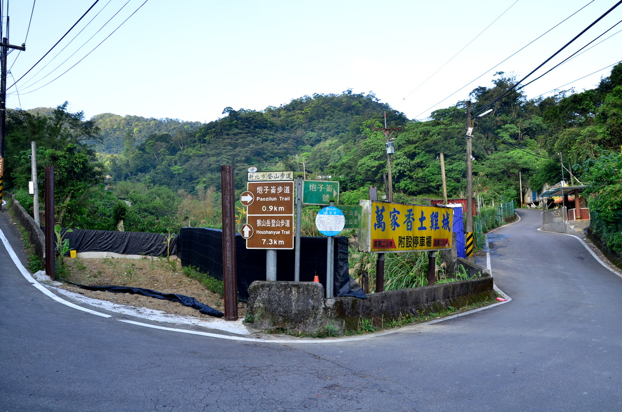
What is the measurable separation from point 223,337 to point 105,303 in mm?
3647

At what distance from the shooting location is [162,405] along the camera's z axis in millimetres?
3891

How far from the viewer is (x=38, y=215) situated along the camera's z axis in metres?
19.9

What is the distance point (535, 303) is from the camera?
12312mm

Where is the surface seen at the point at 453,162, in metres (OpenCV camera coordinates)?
(19.12, -5.79, 59.78)

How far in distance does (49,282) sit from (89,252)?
12.4 metres

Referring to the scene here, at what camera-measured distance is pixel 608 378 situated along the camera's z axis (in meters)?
5.27

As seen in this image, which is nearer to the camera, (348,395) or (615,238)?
(348,395)

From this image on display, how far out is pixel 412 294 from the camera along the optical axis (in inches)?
372

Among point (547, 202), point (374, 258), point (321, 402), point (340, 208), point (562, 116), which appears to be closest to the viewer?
point (321, 402)

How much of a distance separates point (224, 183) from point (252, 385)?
13.6ft

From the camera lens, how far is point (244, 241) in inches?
395

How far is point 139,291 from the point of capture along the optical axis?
34.0 ft

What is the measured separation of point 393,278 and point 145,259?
1148cm

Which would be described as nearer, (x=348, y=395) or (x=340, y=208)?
(x=348, y=395)

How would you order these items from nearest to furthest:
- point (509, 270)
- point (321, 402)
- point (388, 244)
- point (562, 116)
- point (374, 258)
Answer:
point (321, 402) → point (388, 244) → point (374, 258) → point (509, 270) → point (562, 116)

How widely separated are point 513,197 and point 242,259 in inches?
2287

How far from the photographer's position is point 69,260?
1659 cm

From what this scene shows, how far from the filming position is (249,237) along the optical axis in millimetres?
7980

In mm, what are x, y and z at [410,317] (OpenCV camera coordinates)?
(2051, 2306, 9195)

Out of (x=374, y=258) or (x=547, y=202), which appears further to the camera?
(x=547, y=202)

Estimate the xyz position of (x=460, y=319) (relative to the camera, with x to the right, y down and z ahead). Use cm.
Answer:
(329, 250, 979)

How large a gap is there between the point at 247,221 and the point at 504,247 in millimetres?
22224
